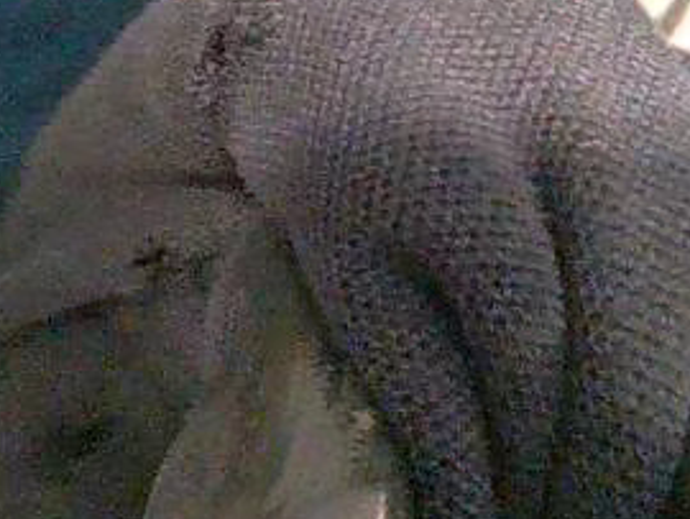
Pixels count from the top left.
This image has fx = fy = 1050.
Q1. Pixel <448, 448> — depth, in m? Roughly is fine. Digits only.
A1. 0.06

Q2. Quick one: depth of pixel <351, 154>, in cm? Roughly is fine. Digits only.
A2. 6

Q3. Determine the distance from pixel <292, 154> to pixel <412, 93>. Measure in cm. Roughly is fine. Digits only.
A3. 1

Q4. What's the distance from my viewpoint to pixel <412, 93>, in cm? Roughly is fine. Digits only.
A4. 6

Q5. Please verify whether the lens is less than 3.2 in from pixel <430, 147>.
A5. Yes.

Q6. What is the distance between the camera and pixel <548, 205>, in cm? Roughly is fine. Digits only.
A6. 7

